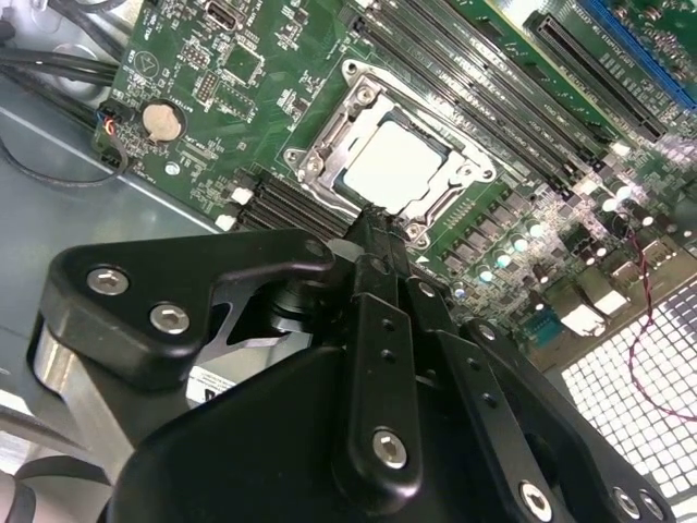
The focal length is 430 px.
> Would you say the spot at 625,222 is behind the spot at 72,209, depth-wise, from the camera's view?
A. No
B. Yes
B.
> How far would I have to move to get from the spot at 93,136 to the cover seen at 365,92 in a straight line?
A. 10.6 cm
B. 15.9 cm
B.
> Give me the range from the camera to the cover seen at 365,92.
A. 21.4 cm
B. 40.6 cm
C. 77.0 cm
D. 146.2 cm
A.
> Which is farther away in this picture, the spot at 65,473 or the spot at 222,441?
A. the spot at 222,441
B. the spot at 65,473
B.
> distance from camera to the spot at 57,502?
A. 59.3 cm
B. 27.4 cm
B.
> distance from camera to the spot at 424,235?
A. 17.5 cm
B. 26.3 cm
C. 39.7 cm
B.
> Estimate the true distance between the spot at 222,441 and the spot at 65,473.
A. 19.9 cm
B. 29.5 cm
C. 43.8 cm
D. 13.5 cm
B.
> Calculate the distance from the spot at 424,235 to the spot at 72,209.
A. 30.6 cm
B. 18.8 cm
B.
